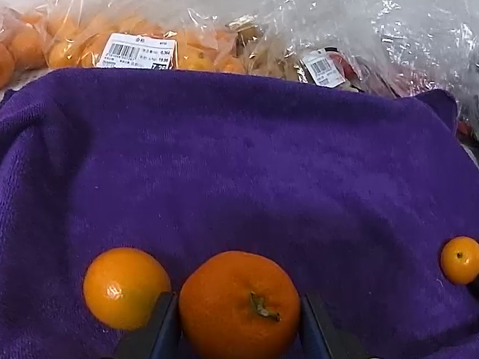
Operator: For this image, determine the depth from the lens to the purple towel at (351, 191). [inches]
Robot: I'd say 8.9 in.
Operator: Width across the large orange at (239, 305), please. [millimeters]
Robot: Around 39 mm across.
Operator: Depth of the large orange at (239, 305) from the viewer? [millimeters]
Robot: Estimated at 100 mm.
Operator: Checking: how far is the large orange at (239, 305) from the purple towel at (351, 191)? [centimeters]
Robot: roughly 15.3 cm
